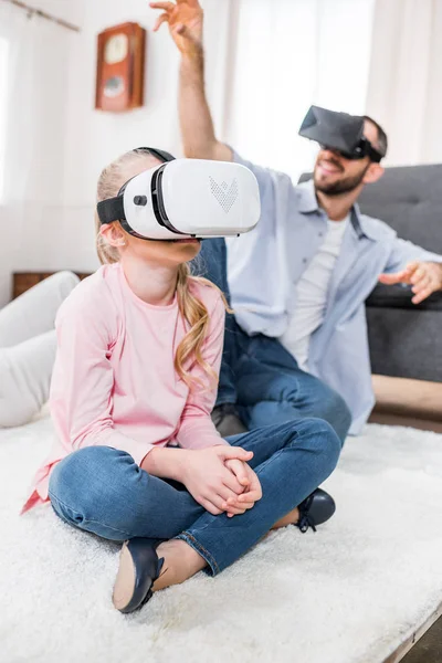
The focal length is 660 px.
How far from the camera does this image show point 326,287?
1474 mm

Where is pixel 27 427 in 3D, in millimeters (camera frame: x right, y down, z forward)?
(-415, 204, 1422)

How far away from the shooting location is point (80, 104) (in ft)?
10.7

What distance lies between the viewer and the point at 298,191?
4.76 feet

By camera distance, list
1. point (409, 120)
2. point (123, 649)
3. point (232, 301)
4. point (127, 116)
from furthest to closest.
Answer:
1. point (127, 116)
2. point (409, 120)
3. point (232, 301)
4. point (123, 649)

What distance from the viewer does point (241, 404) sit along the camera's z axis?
1343mm

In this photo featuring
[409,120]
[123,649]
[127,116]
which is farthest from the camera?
[127,116]

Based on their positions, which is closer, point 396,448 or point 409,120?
point 396,448

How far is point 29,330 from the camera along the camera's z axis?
1.72 metres

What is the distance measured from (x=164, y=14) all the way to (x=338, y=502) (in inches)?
30.8

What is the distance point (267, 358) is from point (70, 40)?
2.54m

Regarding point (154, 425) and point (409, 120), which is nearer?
point (154, 425)

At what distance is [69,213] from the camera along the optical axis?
3.30 meters

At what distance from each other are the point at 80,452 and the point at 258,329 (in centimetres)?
66

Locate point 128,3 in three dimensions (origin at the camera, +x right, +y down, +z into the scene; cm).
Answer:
(-42, -150, 304)

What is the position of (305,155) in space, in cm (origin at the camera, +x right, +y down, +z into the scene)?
(35, -72, 273)

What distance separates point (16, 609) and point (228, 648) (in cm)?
21

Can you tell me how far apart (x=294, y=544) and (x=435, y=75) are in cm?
227

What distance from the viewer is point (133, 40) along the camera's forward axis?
9.75 feet

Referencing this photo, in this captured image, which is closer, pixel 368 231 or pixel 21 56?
pixel 368 231

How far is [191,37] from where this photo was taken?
1062 mm

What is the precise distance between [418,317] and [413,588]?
1021mm

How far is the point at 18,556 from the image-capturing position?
75 cm
